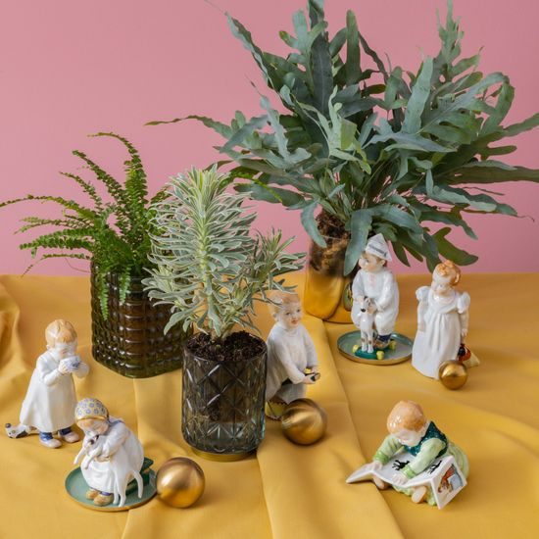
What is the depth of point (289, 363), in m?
1.666
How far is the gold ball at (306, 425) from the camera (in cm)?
158.3
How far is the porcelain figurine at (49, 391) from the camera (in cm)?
155.7
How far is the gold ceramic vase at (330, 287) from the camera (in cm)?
213.3
